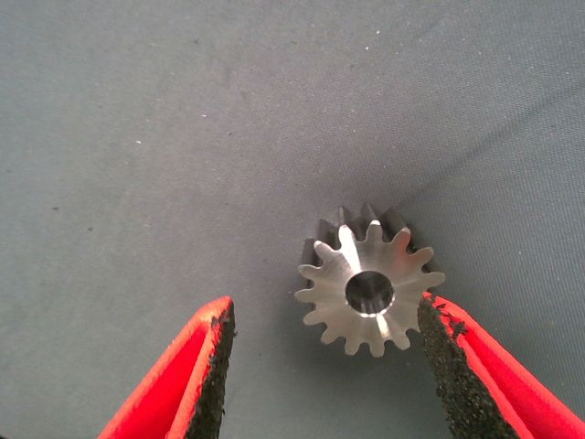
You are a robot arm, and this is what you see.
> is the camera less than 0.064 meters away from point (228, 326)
no
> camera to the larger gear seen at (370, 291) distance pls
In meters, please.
Its depth is about 0.133 meters.
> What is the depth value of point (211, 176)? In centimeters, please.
14.9 centimeters or so.
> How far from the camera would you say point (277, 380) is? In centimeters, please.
About 16.6 centimeters.
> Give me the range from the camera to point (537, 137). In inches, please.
Estimated at 5.3 inches.
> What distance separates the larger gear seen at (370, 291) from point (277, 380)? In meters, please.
The distance is about 0.071 meters.
